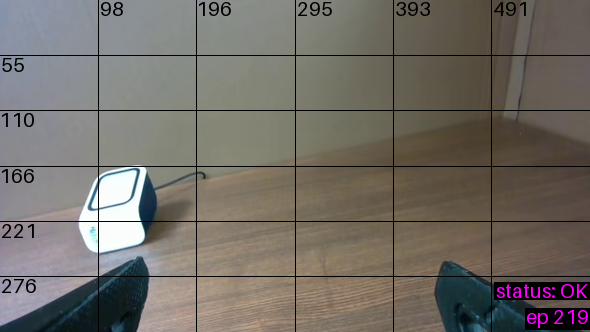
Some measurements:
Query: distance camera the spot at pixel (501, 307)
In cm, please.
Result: 6.6
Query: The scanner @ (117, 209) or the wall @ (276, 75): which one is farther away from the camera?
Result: wall
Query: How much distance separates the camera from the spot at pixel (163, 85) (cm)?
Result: 54.4
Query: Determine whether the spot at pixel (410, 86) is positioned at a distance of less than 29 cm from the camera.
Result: no
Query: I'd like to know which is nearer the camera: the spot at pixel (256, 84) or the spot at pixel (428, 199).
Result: spot at pixel (428, 199)
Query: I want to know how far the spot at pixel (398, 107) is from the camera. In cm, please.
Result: 61.6
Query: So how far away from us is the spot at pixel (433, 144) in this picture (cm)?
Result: 58.3
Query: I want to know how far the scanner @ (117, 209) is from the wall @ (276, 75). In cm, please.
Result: 34.9
